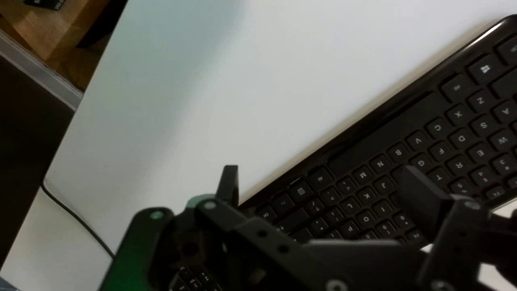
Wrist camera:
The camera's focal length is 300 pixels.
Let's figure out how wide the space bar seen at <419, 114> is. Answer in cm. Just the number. 1.8
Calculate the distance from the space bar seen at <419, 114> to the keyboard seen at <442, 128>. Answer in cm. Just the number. 2.2
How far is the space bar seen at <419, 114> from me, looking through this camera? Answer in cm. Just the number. 25.8
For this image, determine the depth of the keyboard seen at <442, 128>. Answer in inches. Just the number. 10.0
